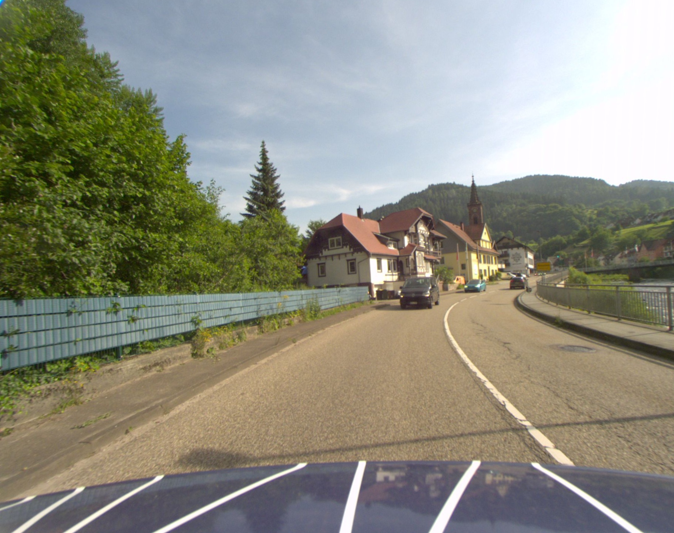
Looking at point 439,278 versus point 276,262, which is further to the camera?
point 439,278

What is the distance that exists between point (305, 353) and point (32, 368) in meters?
5.17

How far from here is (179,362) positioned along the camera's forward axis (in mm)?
6784

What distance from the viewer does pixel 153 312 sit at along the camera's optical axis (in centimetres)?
645

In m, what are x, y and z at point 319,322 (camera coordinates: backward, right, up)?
(-14.34, -0.68, -2.41)

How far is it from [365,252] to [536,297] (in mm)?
15339

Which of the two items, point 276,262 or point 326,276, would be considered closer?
point 276,262

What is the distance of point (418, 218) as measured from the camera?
4037 centimetres

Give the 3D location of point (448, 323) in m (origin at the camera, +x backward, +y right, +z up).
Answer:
(-13.33, 4.60, -2.33)

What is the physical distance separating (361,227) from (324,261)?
19.1 feet

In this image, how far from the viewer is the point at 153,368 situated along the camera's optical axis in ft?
20.0

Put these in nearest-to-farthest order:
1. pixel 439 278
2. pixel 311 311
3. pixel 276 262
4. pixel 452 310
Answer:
pixel 311 311 → pixel 452 310 → pixel 276 262 → pixel 439 278

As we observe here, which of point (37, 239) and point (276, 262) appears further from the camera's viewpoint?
point (276, 262)

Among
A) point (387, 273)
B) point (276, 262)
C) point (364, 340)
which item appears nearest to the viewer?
point (364, 340)

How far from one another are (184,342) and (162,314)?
0.74 meters

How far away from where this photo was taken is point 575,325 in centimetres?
1084

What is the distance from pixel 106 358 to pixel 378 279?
102ft

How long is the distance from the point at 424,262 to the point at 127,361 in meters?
38.2

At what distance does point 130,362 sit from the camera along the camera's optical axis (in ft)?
19.5

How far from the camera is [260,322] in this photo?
11049mm

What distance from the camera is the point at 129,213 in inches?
275

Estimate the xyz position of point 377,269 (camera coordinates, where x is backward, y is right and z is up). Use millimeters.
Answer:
(-35654, 4430, -357)

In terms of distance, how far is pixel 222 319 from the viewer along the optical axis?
885cm
